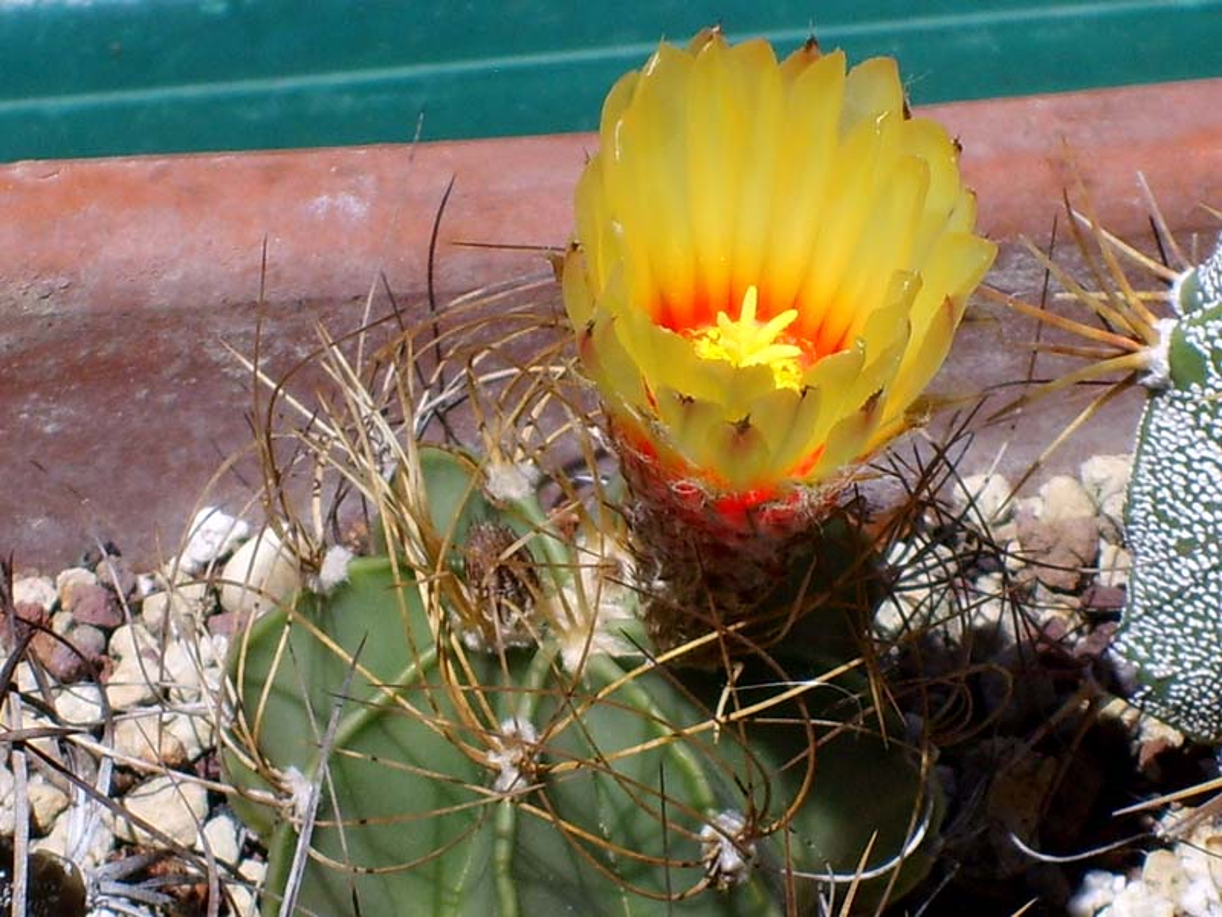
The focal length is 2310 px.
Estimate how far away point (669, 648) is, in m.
0.319
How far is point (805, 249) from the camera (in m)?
0.289
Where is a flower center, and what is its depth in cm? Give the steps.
Pixel: (753, 343)
Edges: (701, 329), (801, 362)
Size in the image = sqrt((801 - 701)^2 + (362 - 329)^2) = 105 px
True size ≈ 1.3 cm
Depth = focal length * true size / size in the image = 2310 * 1.3 / 105 = 28.6 cm
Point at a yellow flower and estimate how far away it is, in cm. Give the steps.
Pixel: (766, 263)
Edges: (738, 492), (788, 57)
Size in the image = sqrt((788 - 738)^2 + (492 - 57)^2) = 438 px
True size ≈ 5.3 cm
Depth = focal length * true size / size in the image = 2310 * 5.3 / 438 = 28.0 cm
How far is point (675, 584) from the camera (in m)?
0.310
